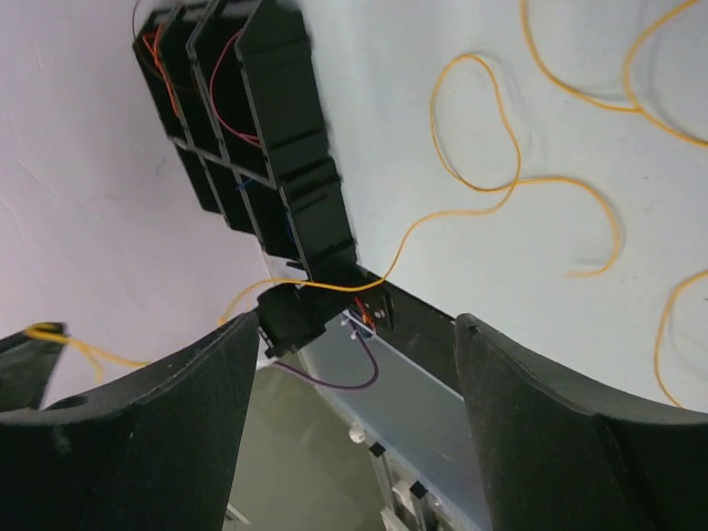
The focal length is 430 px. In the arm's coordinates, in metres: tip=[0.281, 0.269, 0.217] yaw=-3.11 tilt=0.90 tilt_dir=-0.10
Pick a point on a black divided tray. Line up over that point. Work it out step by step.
Black divided tray: at (271, 58)
Going straight down, the gripper lands at: (639, 136)
Offset right in the picture ≈ -0.306 m
Offset up in the picture ≈ -0.026 m, after correcting for the viewing angle (in raw pixels, the point is above the landing spot)
Picture right, in the arm's axes = (cos(yaw), sin(yaw)) = (cos(-3.11), sin(-3.11)) = (-1.000, -0.032)
Picture up, in the arm's axes = (-sin(yaw), cos(yaw)) = (0.032, -1.000)
Move = offset right × picture right + offset up × picture up = -0.306 × (-1.000, -0.032) + (-0.026) × (0.032, -1.000) = (0.305, 0.036) m
New position = tip + move = (0.281, 0.269) + (0.305, 0.036) = (0.586, 0.305) m
Length of the move = √(0.305² + 0.036²) = 0.307 m
Already lined up (within 0.02 m)? 0.307 ≥ 0.02, so no
